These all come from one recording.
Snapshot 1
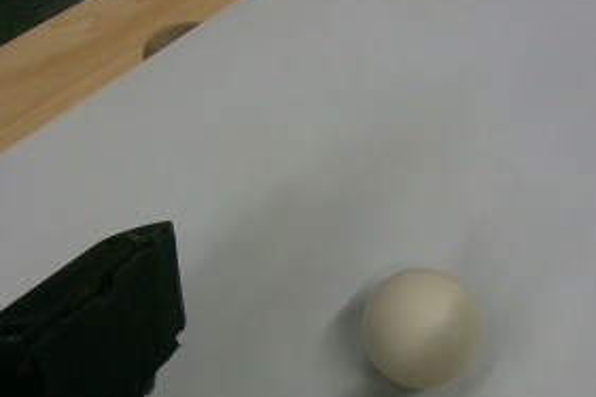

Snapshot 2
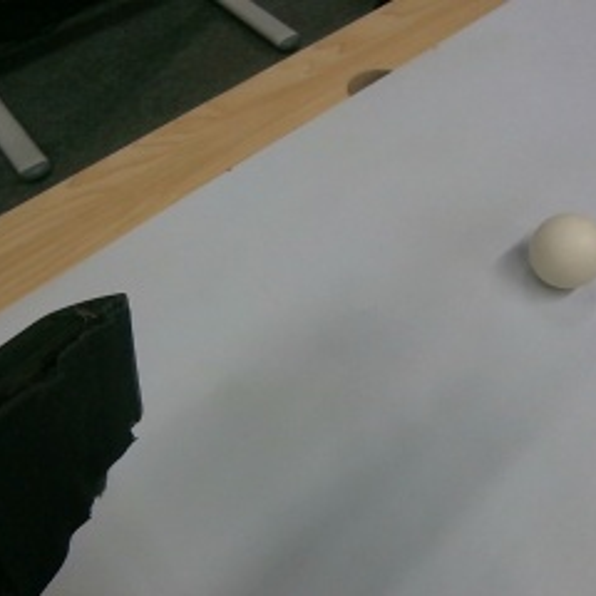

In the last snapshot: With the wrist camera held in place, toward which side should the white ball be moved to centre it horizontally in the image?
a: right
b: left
b
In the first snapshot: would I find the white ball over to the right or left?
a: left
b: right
b
